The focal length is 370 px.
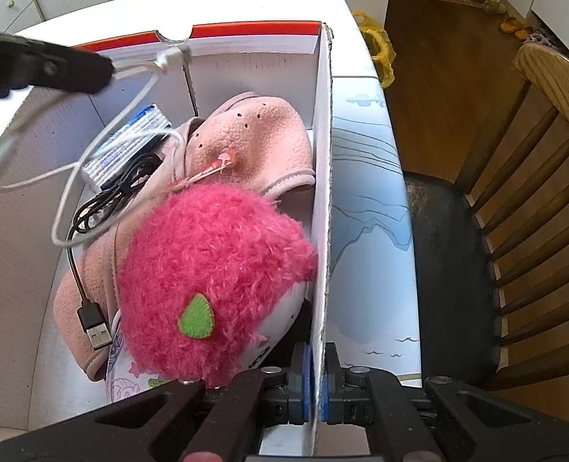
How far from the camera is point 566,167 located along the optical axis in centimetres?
117.0

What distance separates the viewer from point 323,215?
14.5 centimetres

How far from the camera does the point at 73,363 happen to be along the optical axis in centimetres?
22.1

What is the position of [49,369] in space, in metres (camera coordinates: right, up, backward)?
(-0.174, -0.096, -0.219)

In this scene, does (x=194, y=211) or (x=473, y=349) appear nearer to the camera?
(x=194, y=211)

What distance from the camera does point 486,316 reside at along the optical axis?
0.539 m

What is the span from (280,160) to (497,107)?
47.0 cm

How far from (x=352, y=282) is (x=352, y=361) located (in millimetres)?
53

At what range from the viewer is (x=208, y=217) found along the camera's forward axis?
0.140 metres

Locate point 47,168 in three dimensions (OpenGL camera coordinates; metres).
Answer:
(-0.185, 0.052, -0.246)

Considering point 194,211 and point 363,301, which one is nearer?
point 194,211

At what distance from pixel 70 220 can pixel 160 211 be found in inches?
7.18

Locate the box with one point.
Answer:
[322,189]

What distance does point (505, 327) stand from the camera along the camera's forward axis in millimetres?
530

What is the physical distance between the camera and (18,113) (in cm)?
20.6

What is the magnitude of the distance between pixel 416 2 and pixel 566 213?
64.49 inches

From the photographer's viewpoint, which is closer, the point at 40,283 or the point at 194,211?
the point at 194,211

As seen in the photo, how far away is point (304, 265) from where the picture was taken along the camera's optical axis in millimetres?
144
